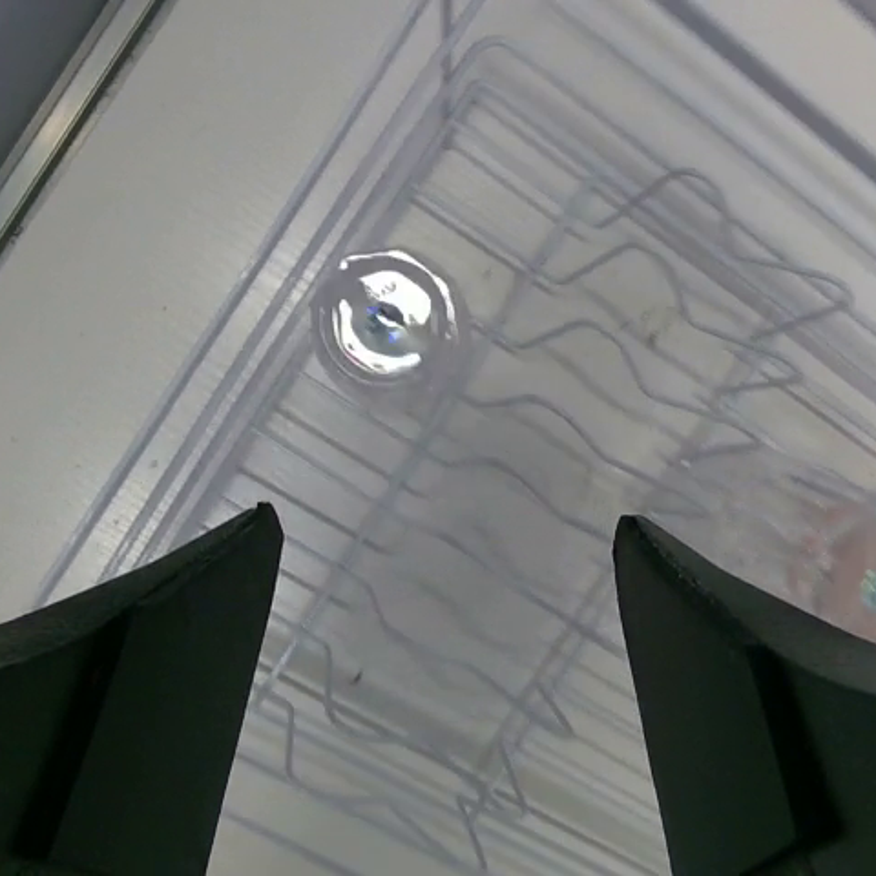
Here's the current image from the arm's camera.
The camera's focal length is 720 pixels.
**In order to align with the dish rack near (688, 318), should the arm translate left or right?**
right

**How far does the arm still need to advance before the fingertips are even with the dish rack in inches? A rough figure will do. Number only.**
7

